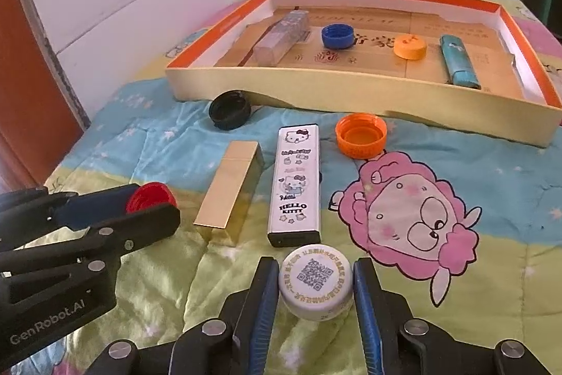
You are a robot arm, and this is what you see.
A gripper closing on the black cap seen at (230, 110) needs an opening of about 29 mm.
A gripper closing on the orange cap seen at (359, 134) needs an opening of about 31 mm.
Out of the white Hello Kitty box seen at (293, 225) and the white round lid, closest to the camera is the white round lid.
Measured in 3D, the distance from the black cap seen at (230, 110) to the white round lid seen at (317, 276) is 147 mm.
